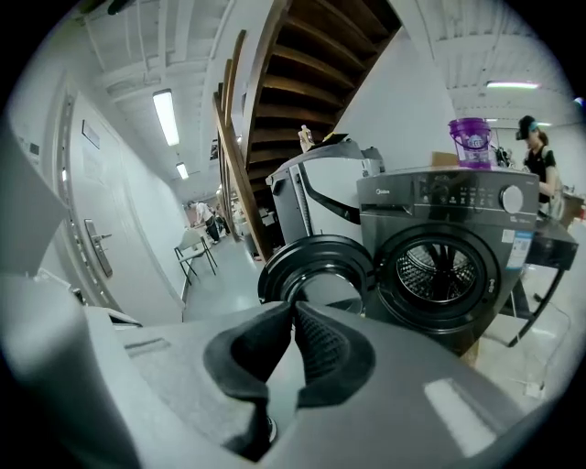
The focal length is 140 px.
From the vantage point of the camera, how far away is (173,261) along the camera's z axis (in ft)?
5.992

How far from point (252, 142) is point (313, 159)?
0.907 meters

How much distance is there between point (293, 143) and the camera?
5.272 feet

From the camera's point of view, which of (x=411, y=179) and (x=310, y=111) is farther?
(x=310, y=111)

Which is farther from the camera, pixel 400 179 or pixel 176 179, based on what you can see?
pixel 176 179

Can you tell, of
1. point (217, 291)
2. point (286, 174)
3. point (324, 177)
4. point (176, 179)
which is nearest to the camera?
point (324, 177)

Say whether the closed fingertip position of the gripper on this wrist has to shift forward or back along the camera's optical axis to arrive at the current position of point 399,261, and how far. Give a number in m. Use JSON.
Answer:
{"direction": "forward", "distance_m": 0.342}

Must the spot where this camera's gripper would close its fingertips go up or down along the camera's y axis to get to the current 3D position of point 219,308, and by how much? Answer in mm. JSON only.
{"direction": "down", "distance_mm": 741}

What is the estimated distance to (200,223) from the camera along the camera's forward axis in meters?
3.545

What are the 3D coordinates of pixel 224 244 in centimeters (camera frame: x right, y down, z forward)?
(-188.2, 24.6, 348.9)

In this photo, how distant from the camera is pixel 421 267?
40.4cm

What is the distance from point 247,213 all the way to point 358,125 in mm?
1727

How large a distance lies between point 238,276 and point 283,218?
4.084 feet

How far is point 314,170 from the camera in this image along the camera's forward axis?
2.402 ft

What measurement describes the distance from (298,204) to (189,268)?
2599 mm

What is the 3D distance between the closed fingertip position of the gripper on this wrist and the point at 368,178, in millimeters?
483

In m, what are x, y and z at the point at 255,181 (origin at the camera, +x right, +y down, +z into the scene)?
(-0.560, -0.747, 1.837)

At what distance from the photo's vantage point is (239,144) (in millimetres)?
1339

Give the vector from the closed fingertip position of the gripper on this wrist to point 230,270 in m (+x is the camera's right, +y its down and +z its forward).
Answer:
(-1.001, 0.505, 1.909)

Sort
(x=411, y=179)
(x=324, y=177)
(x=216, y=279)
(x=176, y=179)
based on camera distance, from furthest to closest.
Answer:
(x=176, y=179), (x=216, y=279), (x=324, y=177), (x=411, y=179)

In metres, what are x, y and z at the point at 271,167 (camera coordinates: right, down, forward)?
(-0.325, -0.944, 1.801)

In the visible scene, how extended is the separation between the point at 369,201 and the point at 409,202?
0.466 ft

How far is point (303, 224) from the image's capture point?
0.924 meters

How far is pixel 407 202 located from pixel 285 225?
84.2 centimetres

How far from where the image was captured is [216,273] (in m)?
2.048

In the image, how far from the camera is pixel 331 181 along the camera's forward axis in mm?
714
